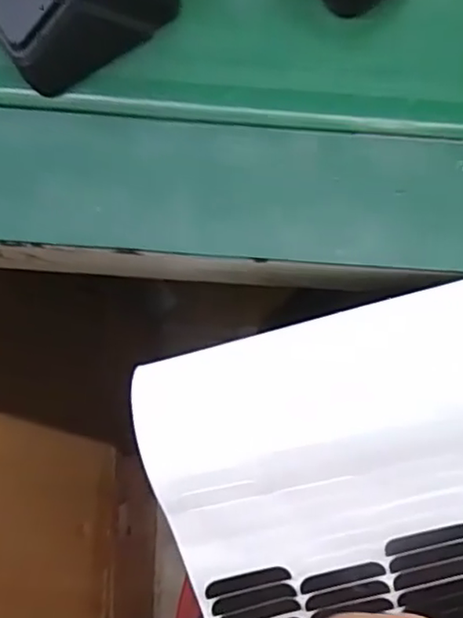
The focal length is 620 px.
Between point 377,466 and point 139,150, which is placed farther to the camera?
point 139,150

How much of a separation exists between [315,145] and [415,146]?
4.0 centimetres

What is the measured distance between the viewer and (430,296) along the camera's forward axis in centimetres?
23.0

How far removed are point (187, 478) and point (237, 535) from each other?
3.5 centimetres

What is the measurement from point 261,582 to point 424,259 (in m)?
0.151

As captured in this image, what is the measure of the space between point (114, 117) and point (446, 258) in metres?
0.141

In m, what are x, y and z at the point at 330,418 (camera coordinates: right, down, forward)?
(0.038, 0.041, 0.226)

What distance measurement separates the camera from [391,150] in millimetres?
252

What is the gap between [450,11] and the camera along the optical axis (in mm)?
268

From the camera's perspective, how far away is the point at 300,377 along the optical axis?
0.758 feet

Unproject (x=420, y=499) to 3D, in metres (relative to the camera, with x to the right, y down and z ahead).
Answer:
(0.075, 0.076, 0.231)

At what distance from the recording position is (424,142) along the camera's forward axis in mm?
251

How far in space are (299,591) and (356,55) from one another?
0.226 meters

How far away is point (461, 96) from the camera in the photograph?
26.4 centimetres

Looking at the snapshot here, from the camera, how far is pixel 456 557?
23.9 centimetres

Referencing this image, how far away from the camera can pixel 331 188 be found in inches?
9.91

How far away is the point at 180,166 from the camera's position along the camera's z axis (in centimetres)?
25.8

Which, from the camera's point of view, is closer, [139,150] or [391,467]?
[391,467]

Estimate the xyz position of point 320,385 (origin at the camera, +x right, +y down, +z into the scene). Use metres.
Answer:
(0.034, 0.029, 0.229)

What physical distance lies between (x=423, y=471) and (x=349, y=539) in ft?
0.140

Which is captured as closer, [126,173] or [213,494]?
[213,494]
